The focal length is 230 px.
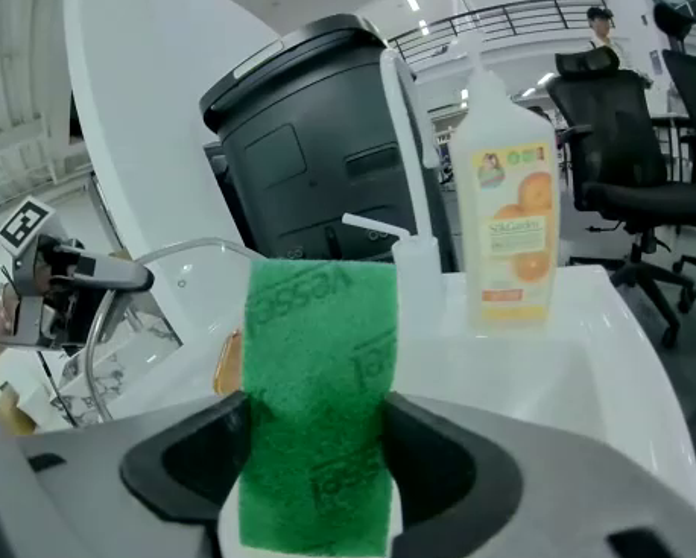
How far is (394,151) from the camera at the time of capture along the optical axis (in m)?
0.468

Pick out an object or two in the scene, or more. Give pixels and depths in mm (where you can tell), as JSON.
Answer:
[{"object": "lid", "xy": [154, 298]}, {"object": "sponge", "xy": [319, 403], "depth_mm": 101}, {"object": "dark bin", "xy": [313, 158], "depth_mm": 495}]

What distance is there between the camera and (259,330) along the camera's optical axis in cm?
10.4

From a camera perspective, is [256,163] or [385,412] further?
[256,163]

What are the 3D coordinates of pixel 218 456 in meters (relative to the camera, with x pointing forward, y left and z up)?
(0.069, 0.050, -0.073)

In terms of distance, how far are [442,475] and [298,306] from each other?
0.093m

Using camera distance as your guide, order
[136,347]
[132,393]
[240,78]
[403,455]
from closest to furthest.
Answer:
[403,455] → [132,393] → [240,78] → [136,347]

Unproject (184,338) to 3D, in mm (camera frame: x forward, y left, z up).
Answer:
(550, 470, -174)

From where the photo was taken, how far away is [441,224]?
555mm

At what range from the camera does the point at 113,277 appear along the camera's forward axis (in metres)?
0.156

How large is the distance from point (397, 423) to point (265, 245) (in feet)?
2.103

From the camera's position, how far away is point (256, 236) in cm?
65.5

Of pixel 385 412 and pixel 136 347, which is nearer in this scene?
pixel 385 412

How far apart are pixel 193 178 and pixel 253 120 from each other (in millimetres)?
212

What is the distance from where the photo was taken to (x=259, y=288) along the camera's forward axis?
0.108 meters

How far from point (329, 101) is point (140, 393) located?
71.5 centimetres

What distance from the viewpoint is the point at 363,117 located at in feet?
1.455

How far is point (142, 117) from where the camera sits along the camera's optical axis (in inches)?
13.40
